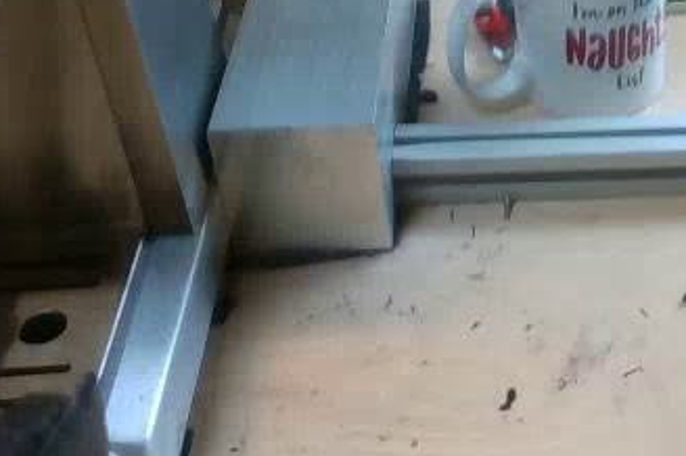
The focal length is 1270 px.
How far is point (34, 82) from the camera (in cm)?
51.5
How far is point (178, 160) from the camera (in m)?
0.542
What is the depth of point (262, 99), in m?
0.589
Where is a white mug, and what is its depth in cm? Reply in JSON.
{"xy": [592, 32], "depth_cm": 64.9}
